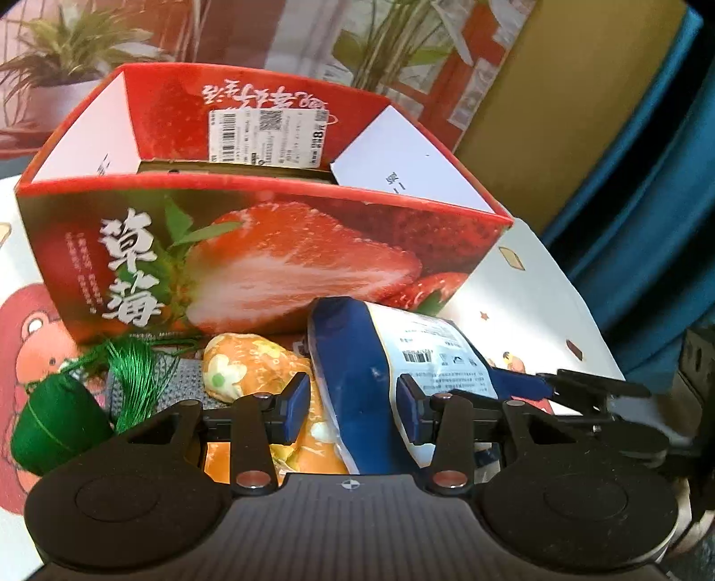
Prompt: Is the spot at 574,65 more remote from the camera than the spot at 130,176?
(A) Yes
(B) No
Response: A

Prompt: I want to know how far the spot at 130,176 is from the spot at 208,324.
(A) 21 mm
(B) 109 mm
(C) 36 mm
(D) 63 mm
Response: B

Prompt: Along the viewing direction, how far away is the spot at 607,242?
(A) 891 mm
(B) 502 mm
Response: B

